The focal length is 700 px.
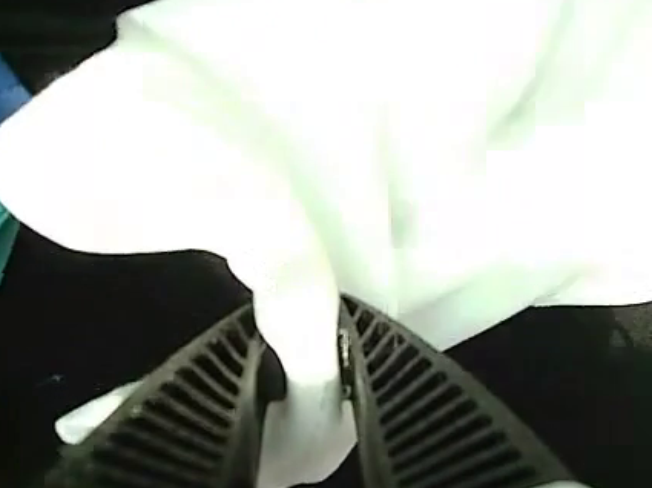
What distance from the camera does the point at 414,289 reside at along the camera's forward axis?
190 mm

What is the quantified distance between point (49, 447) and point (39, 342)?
4.7cm

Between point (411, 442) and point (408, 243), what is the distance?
0.099 meters

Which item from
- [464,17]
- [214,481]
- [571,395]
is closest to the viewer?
[214,481]

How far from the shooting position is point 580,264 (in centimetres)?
19.4

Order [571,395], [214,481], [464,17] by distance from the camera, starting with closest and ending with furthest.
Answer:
[214,481]
[464,17]
[571,395]

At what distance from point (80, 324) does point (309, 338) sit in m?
0.113

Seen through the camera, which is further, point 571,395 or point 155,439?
point 571,395

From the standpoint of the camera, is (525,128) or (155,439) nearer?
(155,439)

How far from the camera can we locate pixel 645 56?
0.175 m

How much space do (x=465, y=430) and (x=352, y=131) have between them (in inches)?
3.74

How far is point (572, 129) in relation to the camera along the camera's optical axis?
0.599 ft

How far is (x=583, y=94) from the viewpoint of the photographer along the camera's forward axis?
17.8cm

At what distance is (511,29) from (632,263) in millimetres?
77

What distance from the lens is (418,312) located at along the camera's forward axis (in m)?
0.192

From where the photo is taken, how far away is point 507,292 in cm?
19.7

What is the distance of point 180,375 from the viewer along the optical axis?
0.109 m

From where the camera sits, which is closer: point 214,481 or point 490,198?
point 214,481

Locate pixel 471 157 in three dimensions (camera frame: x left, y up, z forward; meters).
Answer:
(-0.039, 0.023, 0.182)

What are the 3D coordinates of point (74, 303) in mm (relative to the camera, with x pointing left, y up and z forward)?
(74, -17, 212)

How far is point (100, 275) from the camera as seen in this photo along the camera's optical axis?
0.206 meters

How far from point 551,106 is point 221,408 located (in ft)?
0.403

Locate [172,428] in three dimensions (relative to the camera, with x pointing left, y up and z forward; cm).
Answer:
(2.1, -2.5, 9.8)
